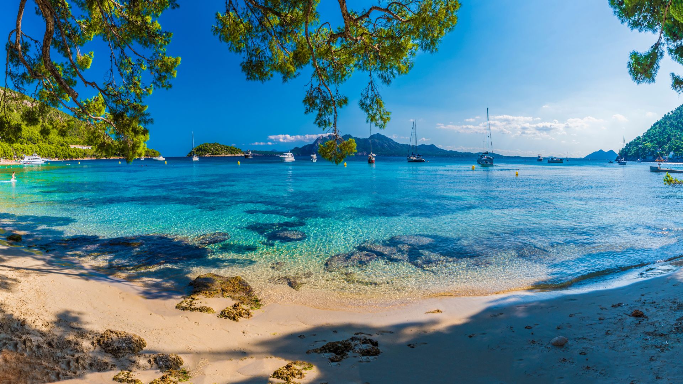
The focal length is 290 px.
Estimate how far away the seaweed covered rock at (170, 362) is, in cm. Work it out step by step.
Edges: (154, 362), (183, 362)
Physical size ≈ 39.1 cm
Size in the image = 183 - 154 = 29 px
Distance from the camera = focal length · physical size / size in the image = 290 · 39.1 / 29 = 391.0 cm
